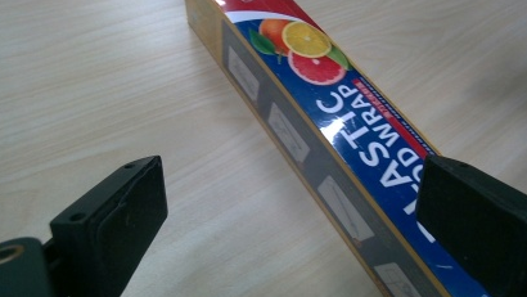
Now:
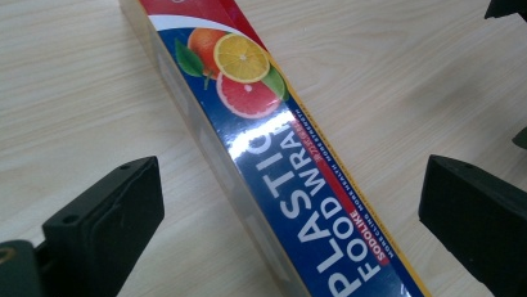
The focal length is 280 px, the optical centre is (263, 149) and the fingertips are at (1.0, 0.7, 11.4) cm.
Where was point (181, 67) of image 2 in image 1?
[256, 48]
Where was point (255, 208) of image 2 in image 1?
[334, 162]
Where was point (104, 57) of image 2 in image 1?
[178, 61]
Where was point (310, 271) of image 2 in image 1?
[398, 213]
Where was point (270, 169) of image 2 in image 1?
[346, 124]
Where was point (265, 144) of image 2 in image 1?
[338, 105]
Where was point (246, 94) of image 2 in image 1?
[314, 66]
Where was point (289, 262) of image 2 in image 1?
[376, 206]
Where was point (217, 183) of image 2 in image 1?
[285, 161]
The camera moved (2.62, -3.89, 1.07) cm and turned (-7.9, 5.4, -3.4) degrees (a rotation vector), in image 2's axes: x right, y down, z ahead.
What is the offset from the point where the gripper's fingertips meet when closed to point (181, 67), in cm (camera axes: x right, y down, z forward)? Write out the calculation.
Match in image 1: (256, 48)
Lens distortion: small
With the camera's turn undone = (256, 48) rotated by (7.9, -5.4, 3.4) degrees = (236, 0)
Parallax in y = 0 - 67 = -67 px
Pixels from centre = 0 - 149 = -149 px
Depth = (focal length × move down - pixels from centre × move ahead) / parallax = (280 × (-3.89) - (-149) × 1.07) / (-67) = (-1089.2 - (-159.43)) / (-67) = -929.77 / (-67) = 13.9 cm
Right of the camera = (x - centre x) × depth / focal length = (181 - 263) × 13.9 / 280 = -4.1 cm
Down from the camera = (y - centre y) × depth / focal length = (67 - 149) × 13.9 / 280 = -4.1 cm
Offset = (right, down, depth) - fingertips = (-4.1, -4.1, 13.9) - (1.0, 0.7, 11.4) = (-5.1, -4.8, 2.5) cm
Is that point where the fingertips would close? no
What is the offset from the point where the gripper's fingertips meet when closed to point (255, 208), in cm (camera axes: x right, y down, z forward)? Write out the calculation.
Match in image 1: (334, 162)
Lens distortion: small
With the camera's turn undone = (334, 162) rotated by (7.9, -5.4, 3.4) degrees = (307, 127)
Parallax in y = 127 - 208 = -81 px
Pixels from centre = 127 - 149 = -22 px
Depth = (focal length × move down - pixels from centre × move ahead) / parallax = (280 × (-3.89) - (-22) × 1.07) / (-81) = (-1089.2 - (-23.54)) / (-81) = -1065.66 / (-81) = 13.2 cm
Right of the camera = (x - centre x) × depth / focal length = (255 - 263) × 13.2 / 280 = -0.4 cm
Down from the camera = (y - centre y) × depth / focal length = (208 - 149) × 13.2 / 280 = 2.8 cm
Offset = (right, down, depth) - fingertips = (-0.4, 2.8, 13.2) - (1.0, 0.7, 11.4) = (-1.4, 2.1, 1.8) cm
Is that point where the fingertips would close? no
